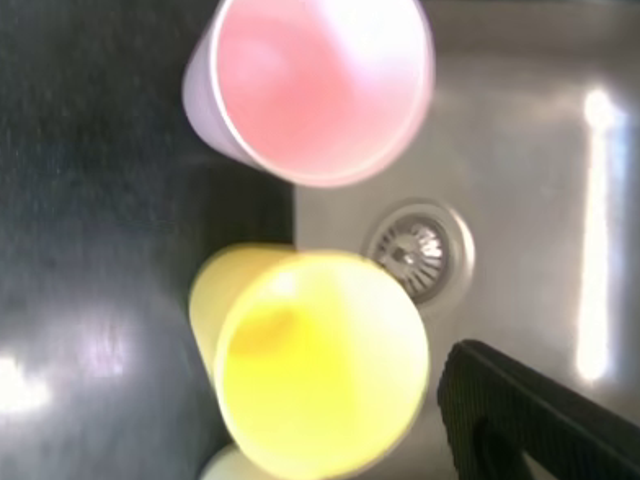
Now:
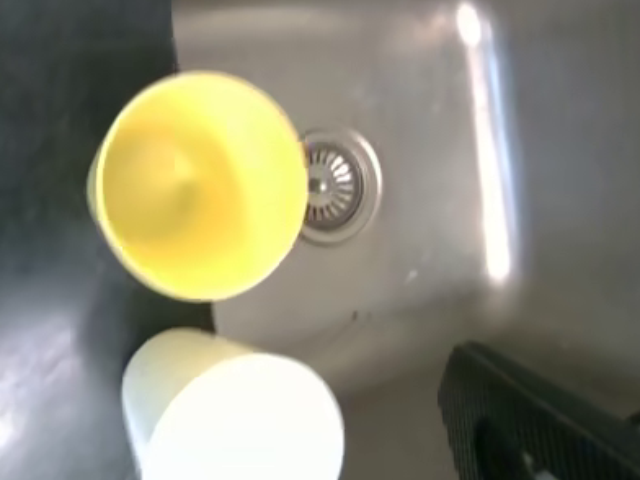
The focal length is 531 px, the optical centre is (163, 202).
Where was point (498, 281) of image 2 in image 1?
[589, 380]
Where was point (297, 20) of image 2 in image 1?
hidden
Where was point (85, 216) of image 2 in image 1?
[181, 307]
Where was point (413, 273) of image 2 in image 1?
hidden
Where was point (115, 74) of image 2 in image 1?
[226, 169]
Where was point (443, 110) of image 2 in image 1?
[552, 193]
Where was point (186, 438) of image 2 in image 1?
out of view
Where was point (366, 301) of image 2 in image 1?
hidden
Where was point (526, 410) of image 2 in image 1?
on the gripper
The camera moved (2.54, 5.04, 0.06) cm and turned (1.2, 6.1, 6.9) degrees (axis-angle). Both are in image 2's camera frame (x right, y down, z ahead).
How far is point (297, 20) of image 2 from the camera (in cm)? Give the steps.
Same point in image 1: hidden, so can't triangulate
Estimated depth ≈ 43.3 cm
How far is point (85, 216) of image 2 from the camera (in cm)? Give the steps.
Same point in image 1: (181, 307)
Lens distortion: small
Without the rotation = (181, 307) rotated by (-1.2, -6.1, -6.9) degrees = (138, 319)
Disparity in y = 319 − 216 = 103 px
Pixels from centre = 319 − 202 = 117 px
Depth = (focal length × move down − pixels from centre × move ahead) ÷ disparity = (531 × 5.04 − 117 × 0.06) ÷ 103 = (2676.24 − 7.02) ÷ 103 = 2669.22 ÷ 103 = 25.9 cm
